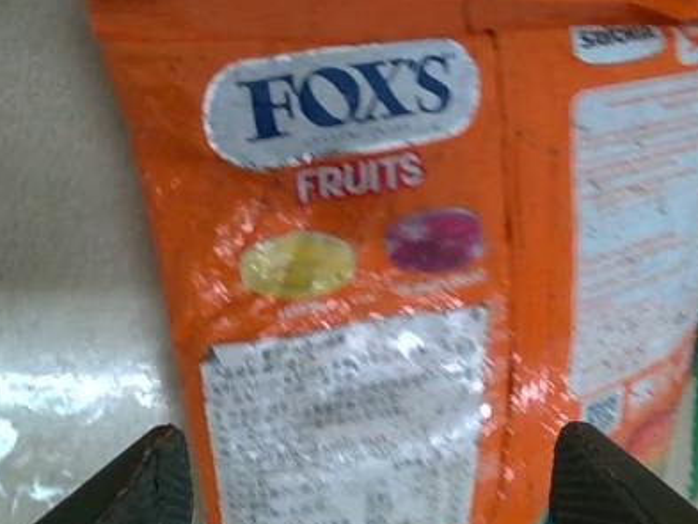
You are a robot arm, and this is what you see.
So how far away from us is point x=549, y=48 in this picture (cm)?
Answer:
About 11.5 cm
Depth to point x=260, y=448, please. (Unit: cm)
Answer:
About 12.1 cm
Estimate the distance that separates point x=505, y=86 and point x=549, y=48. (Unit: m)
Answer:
About 0.011 m
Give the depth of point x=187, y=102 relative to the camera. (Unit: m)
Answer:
About 0.094 m
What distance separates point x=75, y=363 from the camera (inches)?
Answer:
About 4.6 in
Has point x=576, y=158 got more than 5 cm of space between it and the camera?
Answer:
Yes
